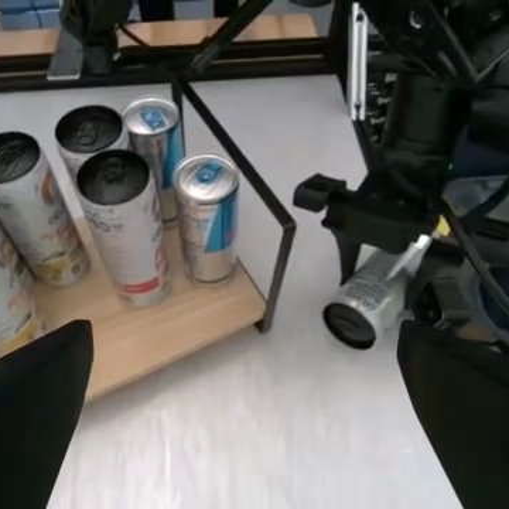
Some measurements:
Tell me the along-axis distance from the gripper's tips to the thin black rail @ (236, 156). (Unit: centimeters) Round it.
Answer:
That'd be 27 cm.
